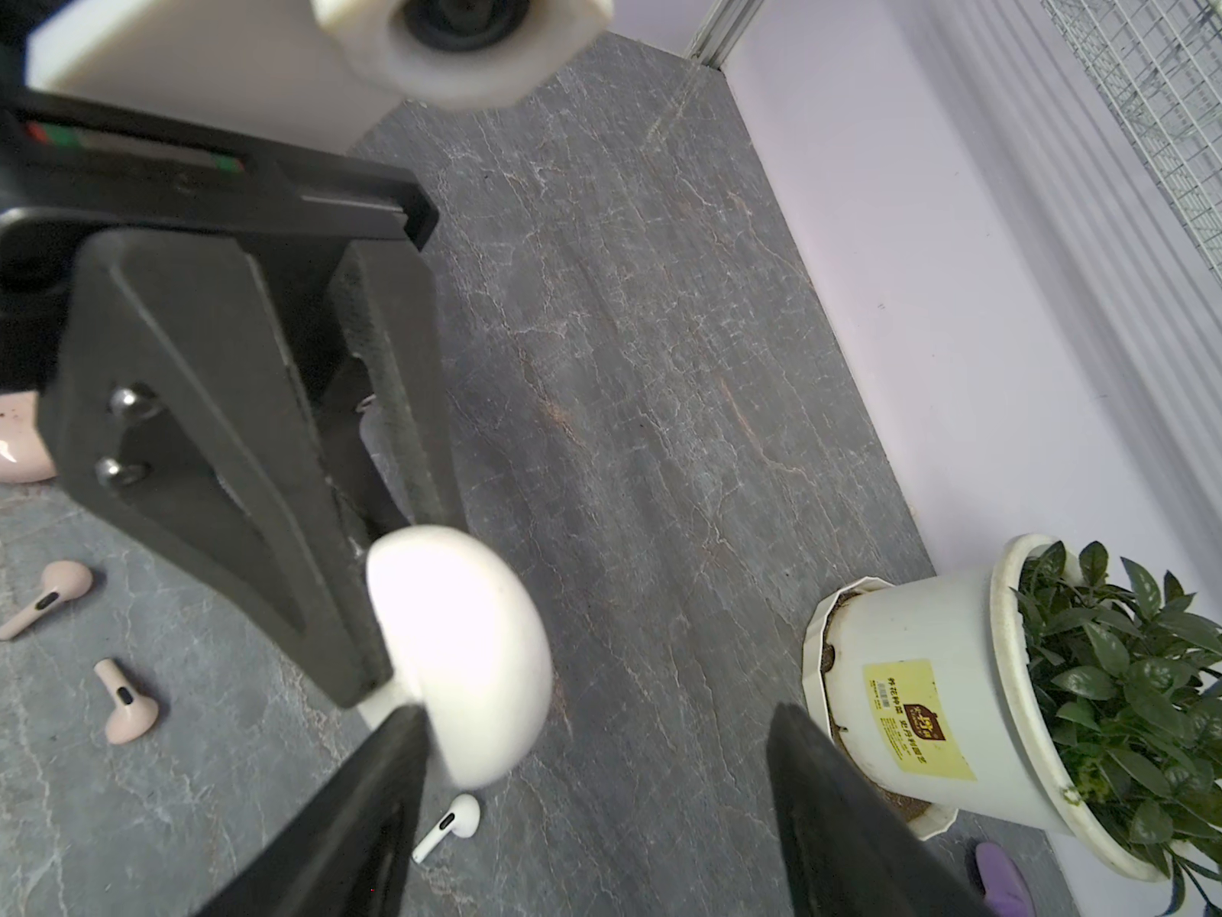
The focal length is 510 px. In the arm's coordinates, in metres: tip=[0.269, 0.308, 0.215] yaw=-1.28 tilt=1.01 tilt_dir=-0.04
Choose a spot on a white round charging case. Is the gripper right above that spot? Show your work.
White round charging case: at (465, 652)
Where the gripper would land: (405, 726)
Error right in the picture ≈ -0.028 m (measured parallel to the ground, though from here the point appears right of the landing spot)
Error up in the picture ≈ 0.011 m
Picture right, in the arm's axes = (cos(yaw), sin(yaw)) = (cos(-1.28), sin(-1.28)) = (0.287, -0.958)
Picture up, in the arm's axes = (-sin(yaw), cos(yaw)) = (0.958, 0.287)
Move = error right · picture right + error up · picture up = -0.028 · (0.287, -0.958) + 0.011 · (0.958, 0.287) = (0.003, 0.030) m
New position = tip + move = (0.269, 0.308) + (0.003, 0.030) = (0.272, 0.338) m
Distance to move = √(0.003² + 0.030²) = 0.030 m
Lined up (within 0.02 m)? 0.030 ≥ 0.02, so no
